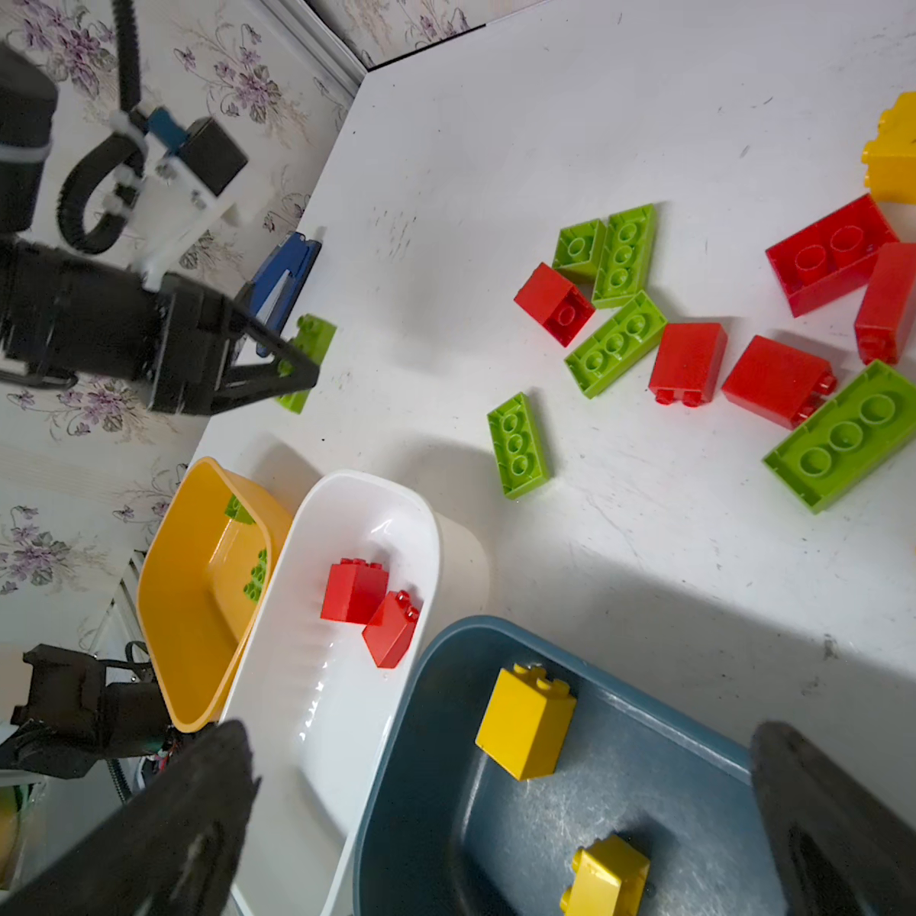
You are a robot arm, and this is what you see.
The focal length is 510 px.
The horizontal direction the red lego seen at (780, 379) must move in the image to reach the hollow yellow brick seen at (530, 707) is left.
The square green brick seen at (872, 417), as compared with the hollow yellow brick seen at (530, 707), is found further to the right in the image.
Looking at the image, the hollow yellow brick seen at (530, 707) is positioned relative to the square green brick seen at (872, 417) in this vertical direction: down.
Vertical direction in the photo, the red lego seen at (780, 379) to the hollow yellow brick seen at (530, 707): down.
